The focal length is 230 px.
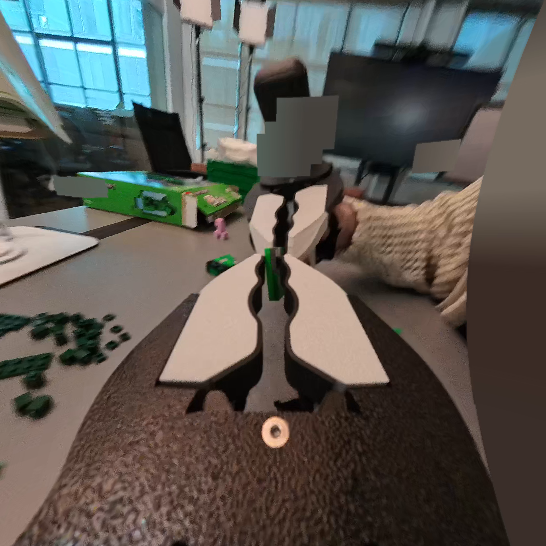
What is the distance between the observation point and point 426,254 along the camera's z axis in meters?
0.324

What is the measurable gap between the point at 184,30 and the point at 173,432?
5.242 meters

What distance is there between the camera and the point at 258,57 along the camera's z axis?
3577mm

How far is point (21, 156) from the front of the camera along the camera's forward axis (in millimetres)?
2466

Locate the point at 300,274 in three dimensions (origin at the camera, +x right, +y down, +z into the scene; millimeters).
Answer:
(13, 1, 108)

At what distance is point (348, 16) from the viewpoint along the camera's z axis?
320.7 cm

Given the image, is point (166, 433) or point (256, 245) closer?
point (166, 433)

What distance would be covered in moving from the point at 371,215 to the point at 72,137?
3.987 m

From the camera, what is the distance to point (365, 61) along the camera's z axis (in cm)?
232.4

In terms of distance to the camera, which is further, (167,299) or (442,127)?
(442,127)

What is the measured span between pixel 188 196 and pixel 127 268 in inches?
8.46

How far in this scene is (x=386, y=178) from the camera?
3533mm

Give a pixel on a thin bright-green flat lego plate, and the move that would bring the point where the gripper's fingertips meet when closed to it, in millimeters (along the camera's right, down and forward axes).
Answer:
(273, 277), offset (0, 12, -7)

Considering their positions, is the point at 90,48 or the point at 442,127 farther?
the point at 90,48

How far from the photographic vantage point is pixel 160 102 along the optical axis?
3736 mm

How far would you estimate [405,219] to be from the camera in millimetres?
320

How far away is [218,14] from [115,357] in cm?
232.8

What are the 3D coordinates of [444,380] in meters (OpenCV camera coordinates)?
(0.167, 0.105, 0.223)
